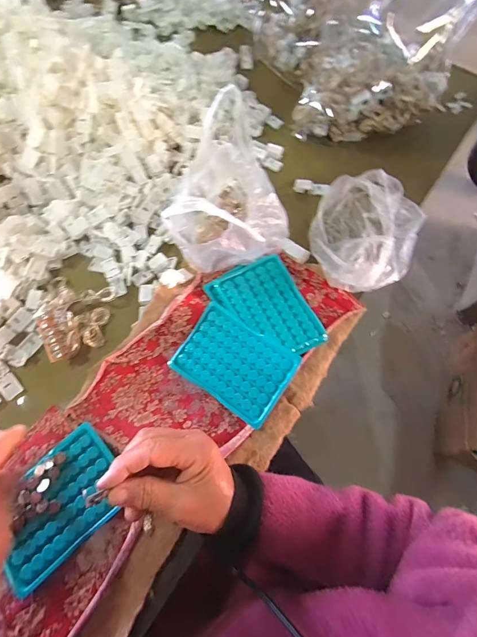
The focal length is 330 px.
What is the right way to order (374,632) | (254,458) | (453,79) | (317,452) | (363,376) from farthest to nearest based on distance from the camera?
(363,376)
(317,452)
(453,79)
(254,458)
(374,632)

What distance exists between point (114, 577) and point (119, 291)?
31.0 centimetres

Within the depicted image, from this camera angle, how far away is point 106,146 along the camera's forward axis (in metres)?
0.481

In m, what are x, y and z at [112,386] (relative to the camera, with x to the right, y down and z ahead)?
(-0.148, 0.079, 0.377)

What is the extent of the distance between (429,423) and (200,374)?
1.043m

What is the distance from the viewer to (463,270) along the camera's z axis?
1316 millimetres

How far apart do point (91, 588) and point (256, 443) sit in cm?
20.6

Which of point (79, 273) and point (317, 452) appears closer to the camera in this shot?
point (79, 273)

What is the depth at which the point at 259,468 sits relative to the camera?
36.0cm

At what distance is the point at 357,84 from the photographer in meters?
0.493

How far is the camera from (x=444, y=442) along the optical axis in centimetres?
98.9

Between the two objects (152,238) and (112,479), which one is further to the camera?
(152,238)

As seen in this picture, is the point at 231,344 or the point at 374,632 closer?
the point at 374,632

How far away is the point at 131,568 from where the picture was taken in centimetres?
31.4

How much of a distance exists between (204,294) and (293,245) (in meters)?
0.141

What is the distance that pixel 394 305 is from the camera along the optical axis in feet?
4.041

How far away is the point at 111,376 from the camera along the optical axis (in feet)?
1.238

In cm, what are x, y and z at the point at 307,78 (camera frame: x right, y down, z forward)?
(12.5, -44.1, 60.3)

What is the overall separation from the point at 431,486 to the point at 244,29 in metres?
1.353

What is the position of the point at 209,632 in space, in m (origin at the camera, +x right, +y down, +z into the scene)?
(-0.029, 0.310, 0.324)

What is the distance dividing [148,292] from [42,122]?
280 millimetres

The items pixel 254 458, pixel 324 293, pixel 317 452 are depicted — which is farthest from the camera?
pixel 317 452

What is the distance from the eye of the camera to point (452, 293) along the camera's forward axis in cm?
128.4
